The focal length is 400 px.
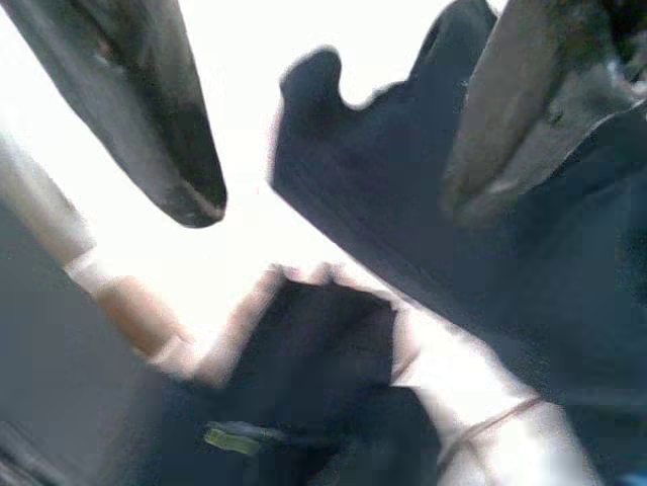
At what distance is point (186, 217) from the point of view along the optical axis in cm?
9.1

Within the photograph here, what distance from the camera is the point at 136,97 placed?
6.1cm

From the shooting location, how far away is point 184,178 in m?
0.074

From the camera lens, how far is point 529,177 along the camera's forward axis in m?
0.075

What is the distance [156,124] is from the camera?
64 millimetres

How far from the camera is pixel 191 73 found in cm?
7.1

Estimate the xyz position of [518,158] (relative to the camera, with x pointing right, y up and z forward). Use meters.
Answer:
(0.035, 0.016, 0.072)

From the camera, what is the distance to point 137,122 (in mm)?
63

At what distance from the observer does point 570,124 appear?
0.065 metres

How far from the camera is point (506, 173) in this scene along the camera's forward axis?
0.249 feet
